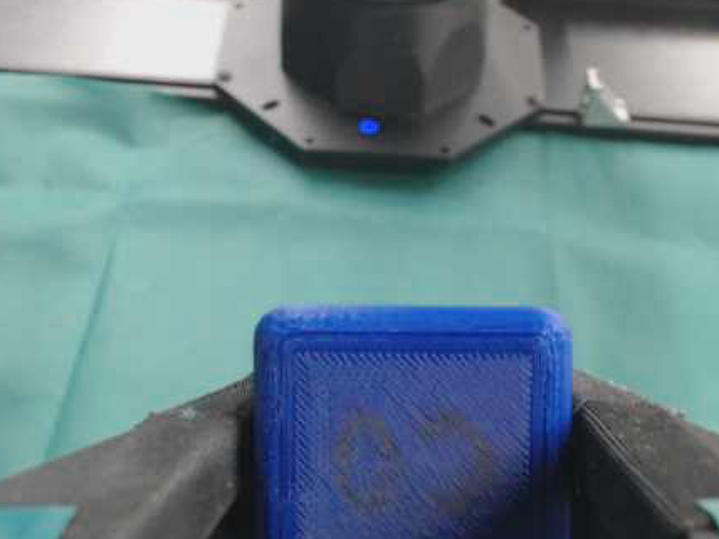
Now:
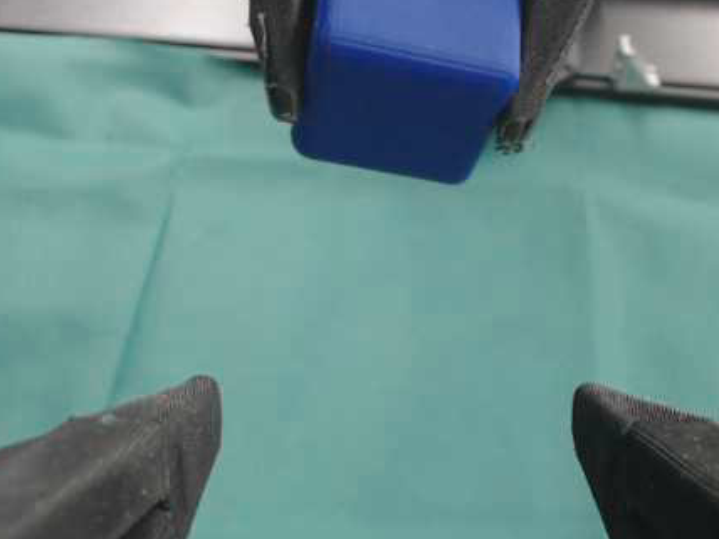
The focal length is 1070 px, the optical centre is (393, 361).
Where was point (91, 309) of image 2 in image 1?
[24, 372]
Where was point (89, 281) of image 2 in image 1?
[23, 340]
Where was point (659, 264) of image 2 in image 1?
[630, 312]
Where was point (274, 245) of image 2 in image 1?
[222, 298]
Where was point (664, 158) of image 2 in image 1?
[634, 197]
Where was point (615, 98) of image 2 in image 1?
[583, 134]
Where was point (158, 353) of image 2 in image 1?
[96, 420]
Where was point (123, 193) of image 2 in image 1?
[61, 243]
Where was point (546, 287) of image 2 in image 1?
hidden
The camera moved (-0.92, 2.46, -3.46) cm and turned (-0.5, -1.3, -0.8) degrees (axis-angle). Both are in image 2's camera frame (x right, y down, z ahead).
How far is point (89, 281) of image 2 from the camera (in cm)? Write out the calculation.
Same point in image 1: (23, 340)
Lens distortion: small
Corrected for the turn = (23, 340) rotated by (0.5, 1.3, 0.8) degrees = (50, 326)
Disparity in y = 326 - 281 = 45 px
Pixels from centre = 326 - 361 = -35 px
Depth = (focal length · move down - pixels from centre · move ahead) / disparity = (1070 · 2.46 - (-35) · (-3.46)) / 45 = (2632.2 - 121.1) / 45 = 2511.1 / 45 = 55.8 cm
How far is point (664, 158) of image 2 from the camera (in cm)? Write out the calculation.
Same point in image 1: (634, 197)
Lens distortion: small
Corrected for the turn = (634, 197) rotated by (0.5, 1.3, 0.8) degrees = (662, 190)
Disparity in y = 190 - 158 = 32 px
Pixels from centre = 190 - 361 = -171 px
Depth = (focal length · move down - pixels from centre · move ahead) / disparity = (1070 · 2.46 - (-171) · (-3.46)) / 32 = (2632.2 - 591.66) / 32 = 2040.54 / 32 = 63.8 cm
